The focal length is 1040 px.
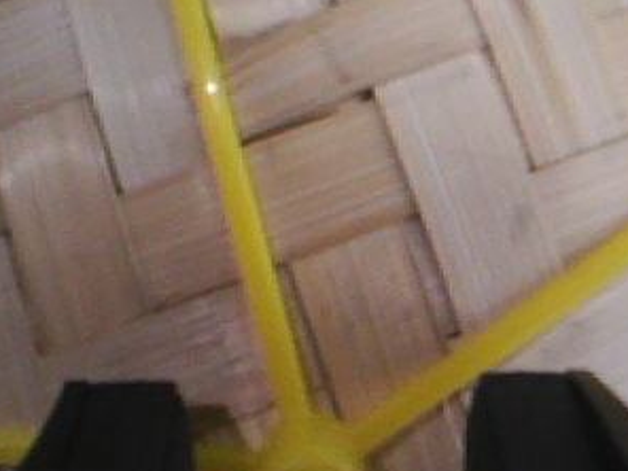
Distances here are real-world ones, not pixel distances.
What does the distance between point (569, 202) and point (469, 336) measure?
0.022m

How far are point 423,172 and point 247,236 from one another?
0.024m

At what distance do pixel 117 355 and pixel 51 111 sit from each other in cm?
3.3

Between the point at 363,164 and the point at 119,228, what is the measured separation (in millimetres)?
33

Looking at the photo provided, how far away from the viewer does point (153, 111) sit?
0.136 metres

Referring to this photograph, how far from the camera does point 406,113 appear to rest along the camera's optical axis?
0.135 m

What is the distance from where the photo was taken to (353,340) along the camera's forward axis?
13.2cm

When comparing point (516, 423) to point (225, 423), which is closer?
point (516, 423)

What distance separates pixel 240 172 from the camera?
13.3 cm

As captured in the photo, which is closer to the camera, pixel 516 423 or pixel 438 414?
pixel 516 423

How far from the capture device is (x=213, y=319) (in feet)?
0.434

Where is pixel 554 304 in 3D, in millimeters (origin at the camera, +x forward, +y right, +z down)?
(134, 31, 9)

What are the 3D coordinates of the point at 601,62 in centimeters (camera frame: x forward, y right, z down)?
(13.9, 3.9, -2.3)

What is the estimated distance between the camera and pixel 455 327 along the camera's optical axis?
0.435 ft

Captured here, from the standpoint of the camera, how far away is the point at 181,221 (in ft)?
0.439

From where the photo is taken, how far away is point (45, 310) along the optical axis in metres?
0.136

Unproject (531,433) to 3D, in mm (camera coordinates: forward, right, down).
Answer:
(102, 21, 19)

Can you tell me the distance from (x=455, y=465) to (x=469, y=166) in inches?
1.49

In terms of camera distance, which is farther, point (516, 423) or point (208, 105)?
point (208, 105)

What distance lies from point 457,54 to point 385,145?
1.6 centimetres

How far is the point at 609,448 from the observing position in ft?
0.314
